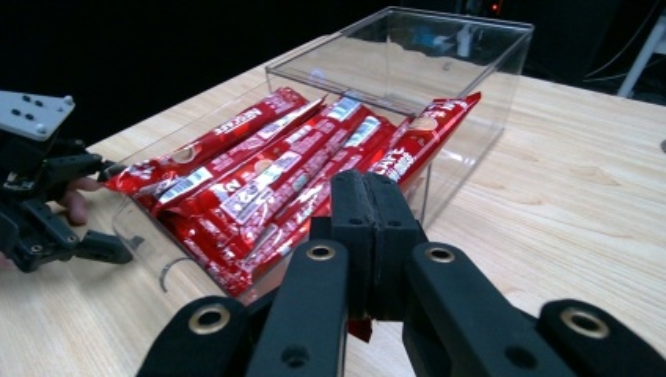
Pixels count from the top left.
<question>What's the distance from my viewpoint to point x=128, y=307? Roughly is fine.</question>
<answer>25 centimetres.</answer>
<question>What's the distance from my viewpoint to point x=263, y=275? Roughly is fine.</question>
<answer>15 centimetres.</answer>
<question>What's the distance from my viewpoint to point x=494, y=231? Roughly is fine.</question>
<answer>27 centimetres.</answer>
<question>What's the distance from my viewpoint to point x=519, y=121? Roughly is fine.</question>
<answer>39 centimetres.</answer>
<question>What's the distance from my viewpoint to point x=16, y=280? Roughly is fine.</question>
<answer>28 centimetres.</answer>
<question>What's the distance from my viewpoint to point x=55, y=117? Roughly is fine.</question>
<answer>24 centimetres.</answer>
